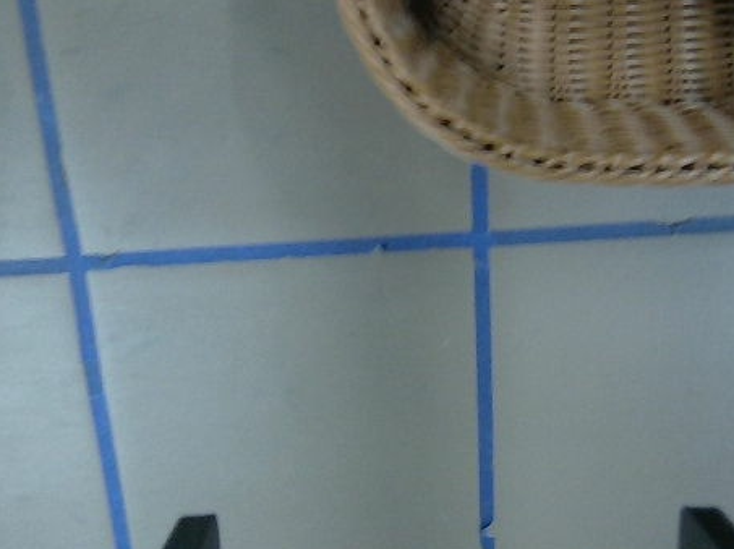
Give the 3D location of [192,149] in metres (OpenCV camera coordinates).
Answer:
(-0.098, -0.070, 0.425)

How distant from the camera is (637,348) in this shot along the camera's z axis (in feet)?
1.525

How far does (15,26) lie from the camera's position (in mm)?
405

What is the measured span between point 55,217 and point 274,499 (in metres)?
0.219

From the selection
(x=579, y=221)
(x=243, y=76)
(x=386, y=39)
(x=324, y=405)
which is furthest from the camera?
(x=324, y=405)

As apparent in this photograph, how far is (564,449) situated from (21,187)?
364mm

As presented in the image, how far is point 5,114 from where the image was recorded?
1.372 ft

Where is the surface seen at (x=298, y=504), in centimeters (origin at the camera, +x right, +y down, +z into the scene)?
(-4.4, 14.8, 49.0)

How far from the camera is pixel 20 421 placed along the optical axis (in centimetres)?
47.0

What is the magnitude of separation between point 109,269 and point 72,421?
0.102 meters

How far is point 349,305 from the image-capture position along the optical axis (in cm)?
45.3

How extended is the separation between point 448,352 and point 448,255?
62mm

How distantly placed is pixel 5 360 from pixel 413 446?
25.3 centimetres

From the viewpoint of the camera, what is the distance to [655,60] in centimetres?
40.8

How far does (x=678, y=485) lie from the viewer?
493 millimetres

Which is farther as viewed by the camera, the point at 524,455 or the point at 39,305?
the point at 524,455

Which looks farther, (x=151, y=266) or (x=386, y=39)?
(x=151, y=266)

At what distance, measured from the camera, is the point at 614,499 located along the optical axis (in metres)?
0.495

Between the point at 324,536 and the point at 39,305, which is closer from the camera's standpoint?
the point at 39,305

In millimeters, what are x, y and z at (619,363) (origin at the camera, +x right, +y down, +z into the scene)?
(158, 56, 467)

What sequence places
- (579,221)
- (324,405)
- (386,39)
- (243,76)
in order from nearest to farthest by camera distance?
(386,39) < (243,76) < (579,221) < (324,405)

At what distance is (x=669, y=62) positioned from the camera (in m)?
0.409

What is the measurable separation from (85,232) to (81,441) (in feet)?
0.438
